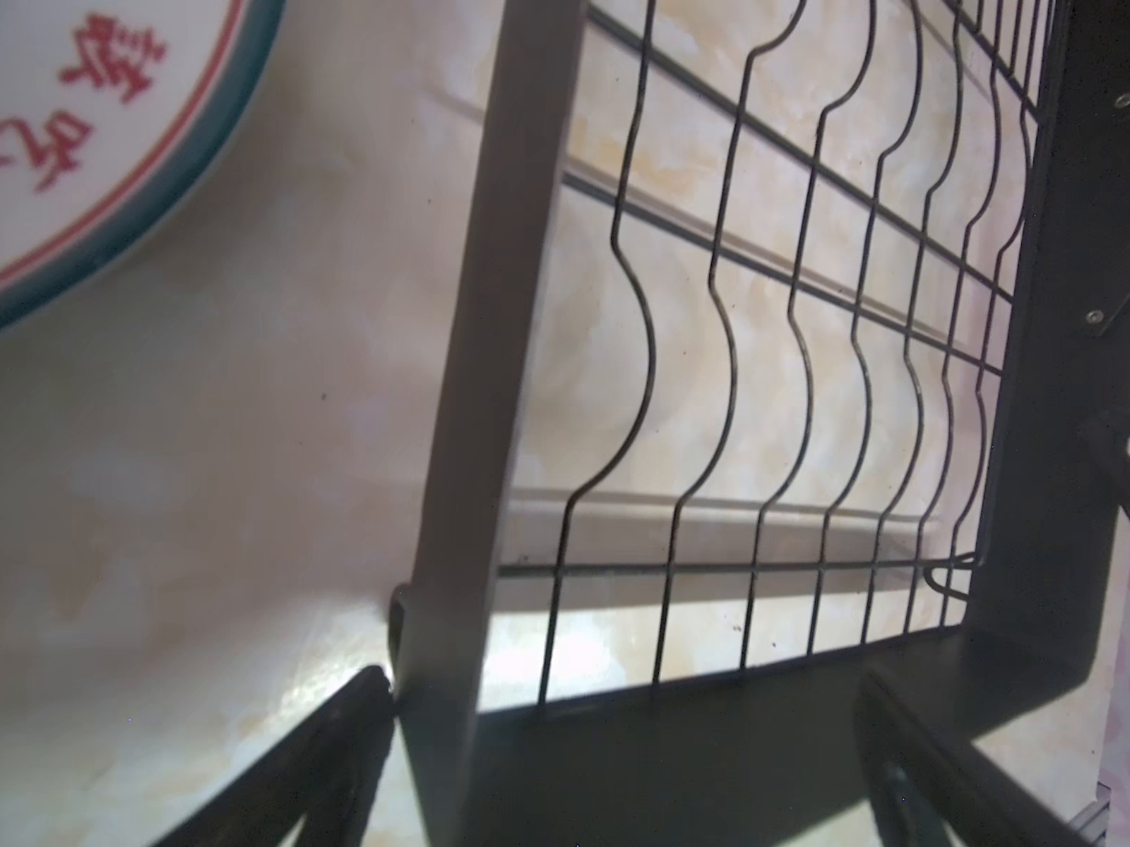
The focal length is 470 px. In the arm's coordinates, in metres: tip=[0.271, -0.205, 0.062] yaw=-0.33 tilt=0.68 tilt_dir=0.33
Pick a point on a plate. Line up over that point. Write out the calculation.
Plate: pixel (102, 92)
Going straight down, the gripper lands at: (514, 595)
Gap right in the image ≈ -0.078 m
Gap up in the image ≈ 0.108 m
Image right, in the arm's axes = (cos(yaw), sin(yaw)) = (cos(-0.33), sin(-0.33)) = (0.946, -0.324)
Image up, in the arm's axes = (-sin(yaw), cos(yaw)) = (0.324, 0.946)
Move = gap right × image right + gap up × image up = -0.078 × (0.946, -0.324) + 0.108 × (0.324, 0.946) = (-0.039, 0.127) m
Target = tip + move = (0.271, -0.205) + (-0.039, 0.127) = (0.232, -0.078) m
Distance to move = √((-0.039)² + 0.127²) = 0.133 m
Already lined up (within 0.02 m)? 0.133 ≥ 0.02, so no
